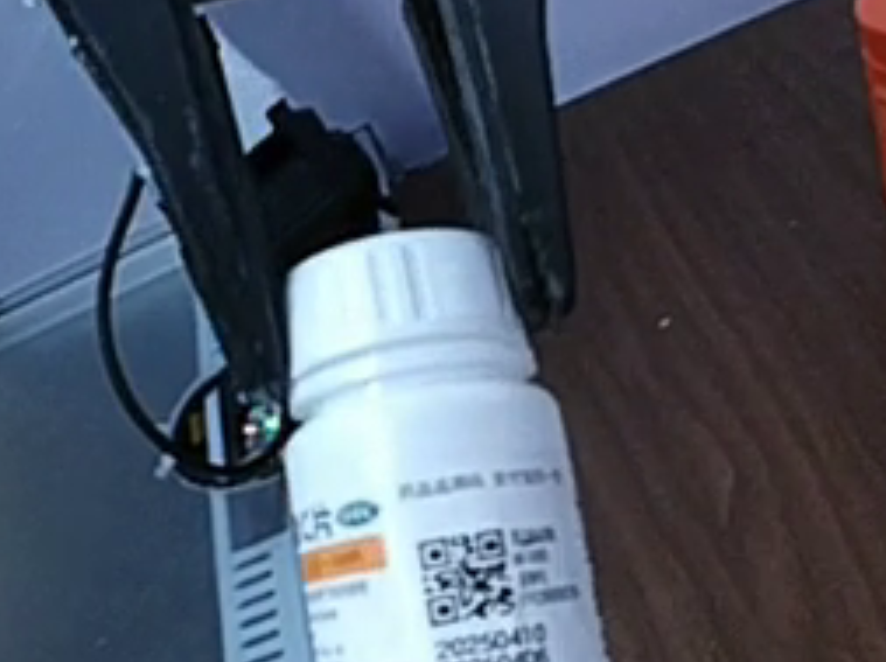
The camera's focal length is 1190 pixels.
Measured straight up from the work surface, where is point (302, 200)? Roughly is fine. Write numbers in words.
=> thirteen centimetres
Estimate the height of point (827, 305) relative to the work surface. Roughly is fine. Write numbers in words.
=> zero centimetres
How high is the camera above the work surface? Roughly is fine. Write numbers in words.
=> thirty-eight centimetres
